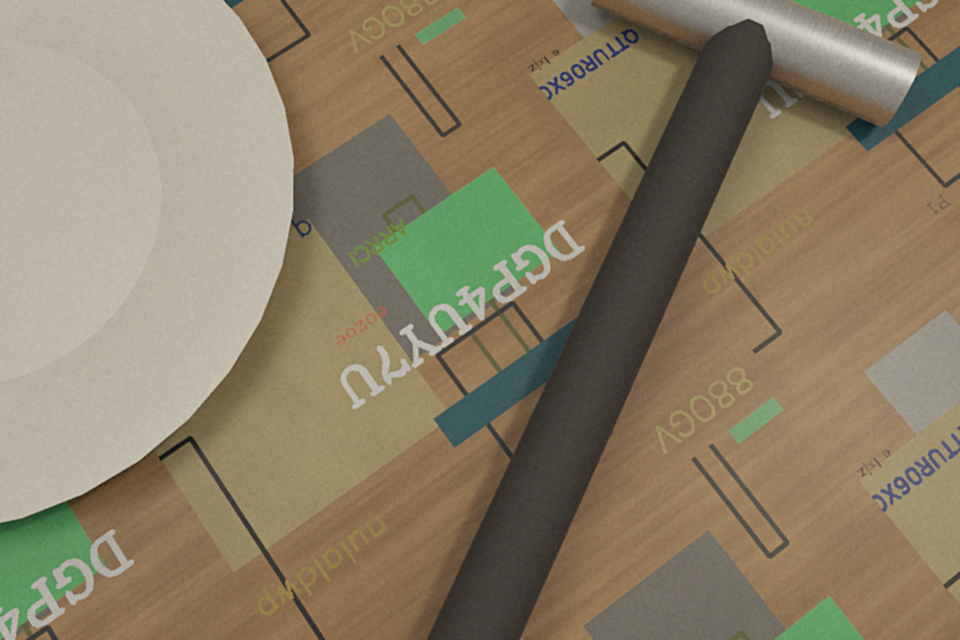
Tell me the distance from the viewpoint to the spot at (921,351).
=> 34.0 centimetres
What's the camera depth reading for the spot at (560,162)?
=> 35.7 centimetres
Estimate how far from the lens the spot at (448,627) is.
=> 29.4 centimetres
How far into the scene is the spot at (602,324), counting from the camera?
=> 31.6 centimetres
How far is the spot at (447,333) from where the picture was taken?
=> 34.1 centimetres
